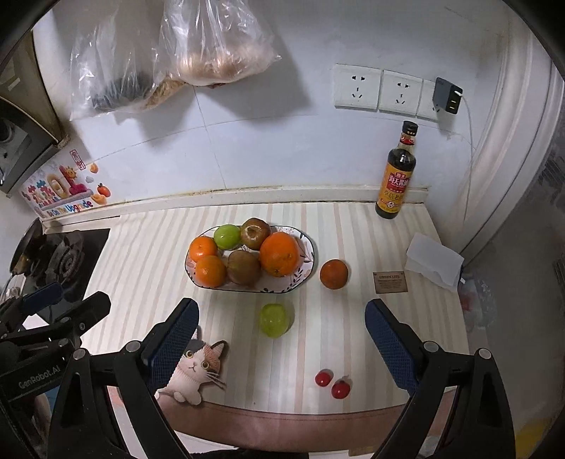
By my estimate, the table at (353, 226) is 492 millimeters from the camera.
By my estimate, the surface at (217, 356) is 347 millimeters from the camera.
By my estimate, the surface at (298, 322) is 377 millimeters from the camera.
By my estimate, the plate at (307, 263) is 425 millimeters from the camera.
By my estimate, the surface at (190, 71) is 207 millimeters from the camera.
By my estimate, the surface at (260, 349) is 352 millimeters from the camera.
Of the two, the surface at (224, 380) and the surface at (162, 134), the farther is the surface at (162, 134).
